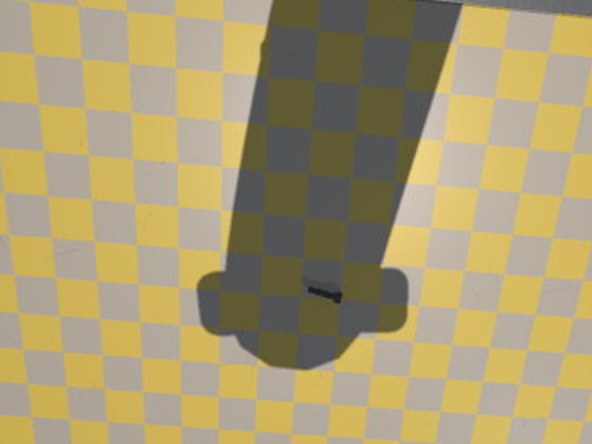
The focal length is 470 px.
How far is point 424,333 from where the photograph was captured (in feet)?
1.216

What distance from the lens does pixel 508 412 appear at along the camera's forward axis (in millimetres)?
378

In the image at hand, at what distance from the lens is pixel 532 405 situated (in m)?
0.375

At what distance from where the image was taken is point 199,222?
36.8 cm

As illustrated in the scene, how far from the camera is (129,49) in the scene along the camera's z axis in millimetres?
351

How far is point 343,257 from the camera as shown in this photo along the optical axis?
0.365 m

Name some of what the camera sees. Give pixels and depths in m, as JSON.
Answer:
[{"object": "bolt", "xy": [326, 294], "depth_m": 0.364}]

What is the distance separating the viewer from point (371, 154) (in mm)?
350
